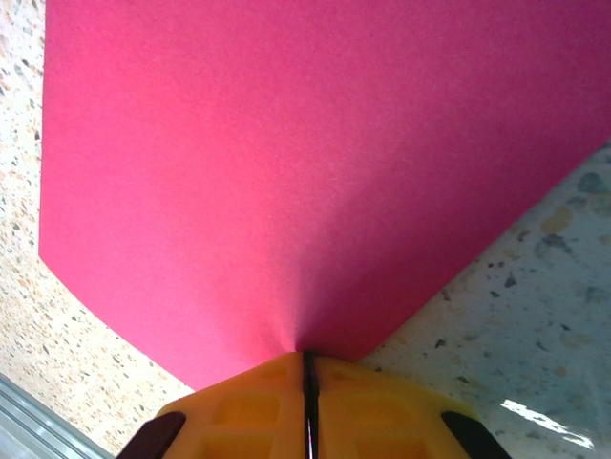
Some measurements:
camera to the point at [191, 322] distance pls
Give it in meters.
approx. 0.106 m

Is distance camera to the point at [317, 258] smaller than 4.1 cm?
no

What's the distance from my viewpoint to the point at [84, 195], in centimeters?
approx. 10.4 cm

